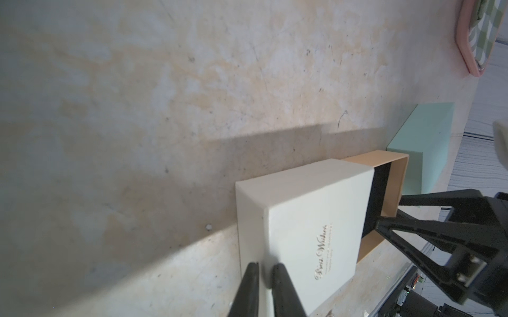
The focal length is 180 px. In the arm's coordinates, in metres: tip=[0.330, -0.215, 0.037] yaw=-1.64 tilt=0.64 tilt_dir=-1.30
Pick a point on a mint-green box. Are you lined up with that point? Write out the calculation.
Mint-green box: pixel (422, 138)
Going straight down, the gripper lands at: (247, 252)
Gap right in the picture: about 0.216 m
Gap up in the picture: about 0.051 m
Picture right, in the arm's axes = (cos(yaw), sin(yaw)) = (cos(-1.64), sin(-1.64)) = (-0.069, -0.998)
Picture up, in the arm's axes = (-sin(yaw), cos(yaw)) = (0.998, -0.069)
Move = gap right * picture right + gap up * picture up = 0.216 * (-0.069, -0.998) + 0.051 * (0.998, -0.069) = (0.036, -0.219) m
New position = tip + move = (0.330, -0.215) + (0.036, -0.219) = (0.366, -0.434) m
Length of the move = sqrt(0.036^2 + (-0.219)^2) = 0.222 m
Lined up (within 0.02 m)? 0.222 >= 0.02, so no
